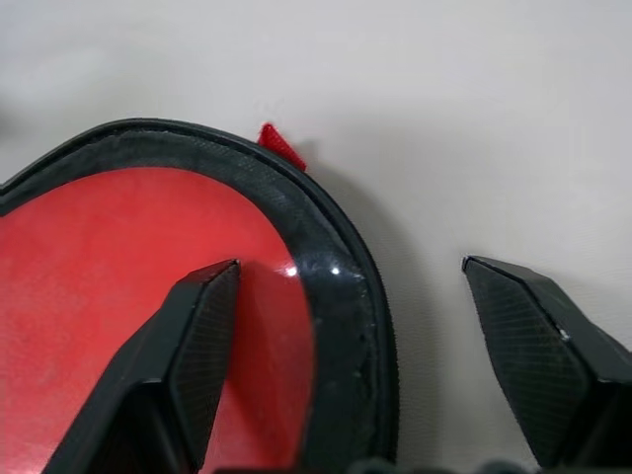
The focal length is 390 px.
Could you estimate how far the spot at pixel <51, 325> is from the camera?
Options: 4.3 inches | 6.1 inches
4.3 inches
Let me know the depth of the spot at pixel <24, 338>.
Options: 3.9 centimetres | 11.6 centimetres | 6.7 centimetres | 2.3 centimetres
11.6 centimetres
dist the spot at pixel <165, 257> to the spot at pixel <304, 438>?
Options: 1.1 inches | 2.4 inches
2.4 inches
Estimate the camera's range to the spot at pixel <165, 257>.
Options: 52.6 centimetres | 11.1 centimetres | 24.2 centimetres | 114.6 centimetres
11.1 centimetres
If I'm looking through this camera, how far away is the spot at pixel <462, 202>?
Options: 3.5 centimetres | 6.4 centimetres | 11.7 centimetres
11.7 centimetres
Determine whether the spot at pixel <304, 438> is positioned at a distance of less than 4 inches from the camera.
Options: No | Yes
Yes
